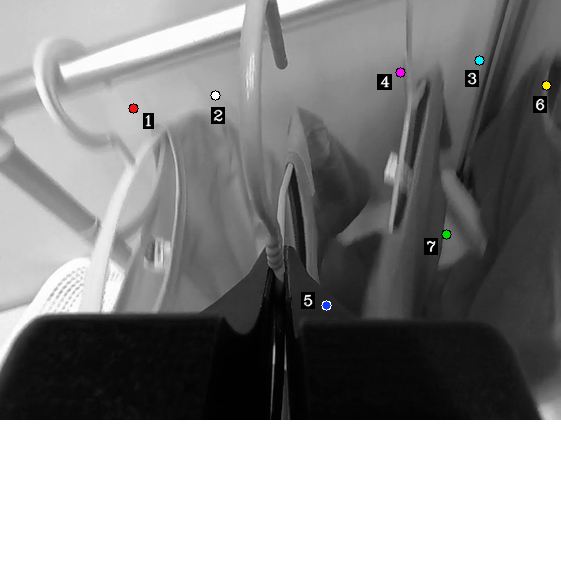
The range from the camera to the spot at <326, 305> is 0.084 m.
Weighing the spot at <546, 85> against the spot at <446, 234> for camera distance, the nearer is the spot at <546, 85>.
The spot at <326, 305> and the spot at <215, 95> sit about 0.430 m from each other.
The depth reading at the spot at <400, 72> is 0.490 m.
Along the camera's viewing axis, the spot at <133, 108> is 0.455 m out.
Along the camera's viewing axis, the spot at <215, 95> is 0.462 m out.
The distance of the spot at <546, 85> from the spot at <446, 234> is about 0.334 m.
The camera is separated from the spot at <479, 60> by 0.498 m.
